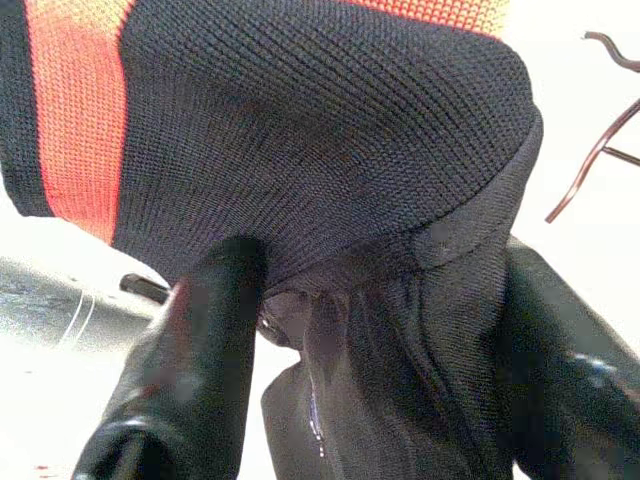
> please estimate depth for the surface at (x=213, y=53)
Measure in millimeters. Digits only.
64
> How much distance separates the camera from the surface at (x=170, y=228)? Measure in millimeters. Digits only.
100
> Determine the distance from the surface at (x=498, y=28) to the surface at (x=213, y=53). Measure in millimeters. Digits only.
47
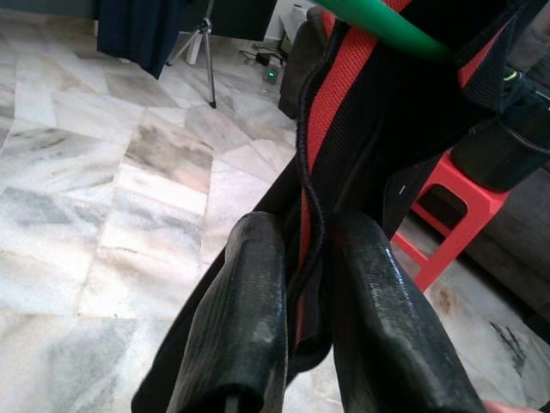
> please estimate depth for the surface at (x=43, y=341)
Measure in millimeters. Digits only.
708
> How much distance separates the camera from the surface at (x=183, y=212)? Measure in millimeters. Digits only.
1100
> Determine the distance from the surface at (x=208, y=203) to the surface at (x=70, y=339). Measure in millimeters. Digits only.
571
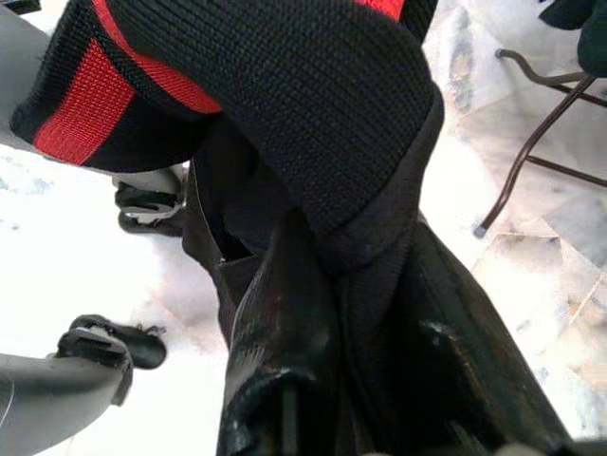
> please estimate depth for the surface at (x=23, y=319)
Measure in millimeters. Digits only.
735
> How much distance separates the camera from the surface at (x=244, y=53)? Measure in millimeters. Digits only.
56
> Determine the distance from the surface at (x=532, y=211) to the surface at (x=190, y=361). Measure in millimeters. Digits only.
948
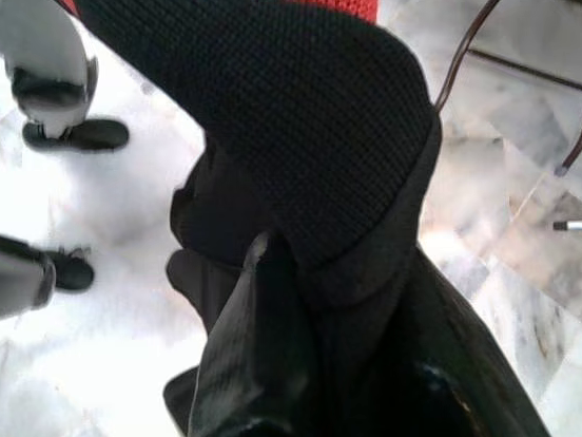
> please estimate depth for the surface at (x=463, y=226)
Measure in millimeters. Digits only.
1055
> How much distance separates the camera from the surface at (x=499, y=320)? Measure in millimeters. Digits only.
1051
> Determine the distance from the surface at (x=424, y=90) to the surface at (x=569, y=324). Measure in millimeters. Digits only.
1303
